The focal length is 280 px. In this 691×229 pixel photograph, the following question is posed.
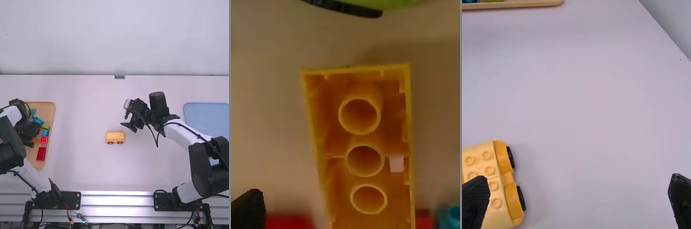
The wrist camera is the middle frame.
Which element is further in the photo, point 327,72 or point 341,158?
point 341,158

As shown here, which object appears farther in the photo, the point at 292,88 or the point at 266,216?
the point at 292,88

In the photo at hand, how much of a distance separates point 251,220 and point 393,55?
7.0 centimetres

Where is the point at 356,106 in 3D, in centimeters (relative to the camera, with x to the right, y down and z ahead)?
(0.4, -0.3, 9.6)

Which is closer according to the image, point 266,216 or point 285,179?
point 266,216

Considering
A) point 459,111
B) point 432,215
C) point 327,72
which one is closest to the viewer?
point 327,72

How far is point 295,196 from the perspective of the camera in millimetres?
139

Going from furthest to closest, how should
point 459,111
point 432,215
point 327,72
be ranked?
point 432,215 > point 459,111 > point 327,72

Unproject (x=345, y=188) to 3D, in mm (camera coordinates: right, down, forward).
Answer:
(0, 28, 110)

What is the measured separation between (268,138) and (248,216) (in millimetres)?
53

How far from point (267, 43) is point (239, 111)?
0.111 ft

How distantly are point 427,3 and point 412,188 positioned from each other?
63 millimetres

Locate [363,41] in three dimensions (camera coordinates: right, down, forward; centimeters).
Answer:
(0.7, -2.7, 10.3)

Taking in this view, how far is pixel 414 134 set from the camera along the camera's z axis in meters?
0.114

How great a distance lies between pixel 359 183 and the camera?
10.1cm

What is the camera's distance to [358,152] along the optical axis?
0.330 ft

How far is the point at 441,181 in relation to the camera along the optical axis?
0.120 m

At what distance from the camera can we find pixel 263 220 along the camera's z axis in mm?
90

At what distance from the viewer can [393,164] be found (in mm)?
105

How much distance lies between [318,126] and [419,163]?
0.160 ft

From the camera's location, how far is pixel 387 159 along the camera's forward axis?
0.331 ft

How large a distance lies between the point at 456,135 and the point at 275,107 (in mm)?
75

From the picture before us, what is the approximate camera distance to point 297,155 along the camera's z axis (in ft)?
0.421
